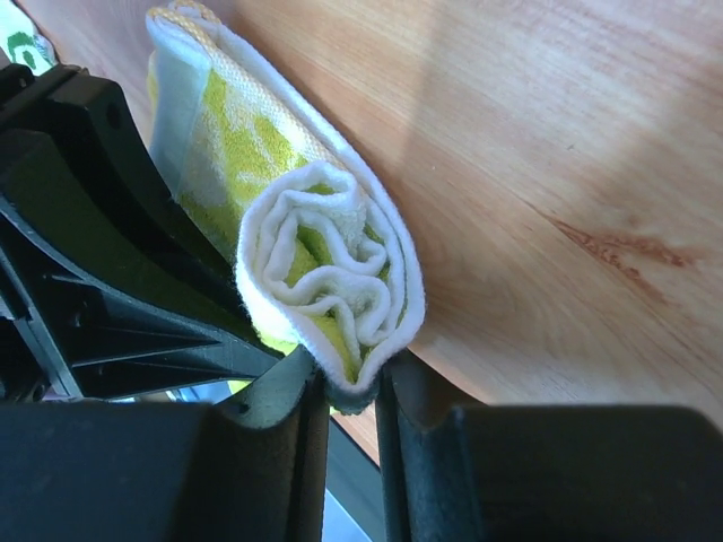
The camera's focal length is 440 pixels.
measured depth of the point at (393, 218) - 0.112 metres.
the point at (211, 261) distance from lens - 0.160 metres.
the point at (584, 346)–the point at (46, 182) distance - 0.132 metres.
